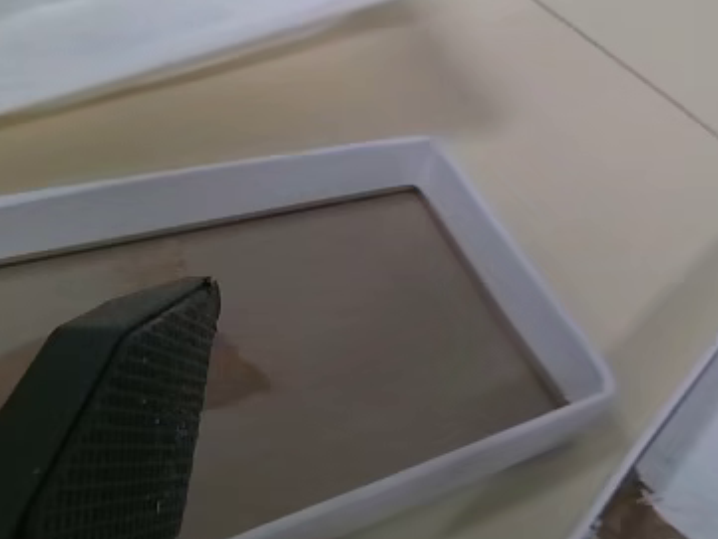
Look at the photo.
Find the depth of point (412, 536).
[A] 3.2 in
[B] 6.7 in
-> [B] 6.7 in
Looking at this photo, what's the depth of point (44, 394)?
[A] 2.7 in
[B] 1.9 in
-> [A] 2.7 in
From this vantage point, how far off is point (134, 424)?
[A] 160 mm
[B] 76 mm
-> [B] 76 mm
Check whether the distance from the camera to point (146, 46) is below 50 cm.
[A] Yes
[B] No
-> [A] Yes
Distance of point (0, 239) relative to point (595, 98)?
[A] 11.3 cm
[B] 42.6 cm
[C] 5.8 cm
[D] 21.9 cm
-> [D] 21.9 cm
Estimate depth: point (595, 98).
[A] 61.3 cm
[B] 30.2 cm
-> [B] 30.2 cm
